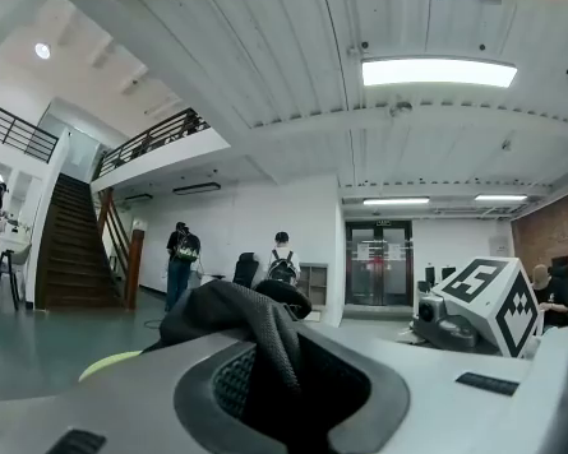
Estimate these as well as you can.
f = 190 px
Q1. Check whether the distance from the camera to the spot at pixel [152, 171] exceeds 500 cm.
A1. no

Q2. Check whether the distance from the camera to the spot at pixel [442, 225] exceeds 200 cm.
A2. yes

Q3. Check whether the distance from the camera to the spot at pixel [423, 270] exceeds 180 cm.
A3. yes

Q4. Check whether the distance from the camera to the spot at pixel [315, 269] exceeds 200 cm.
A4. yes

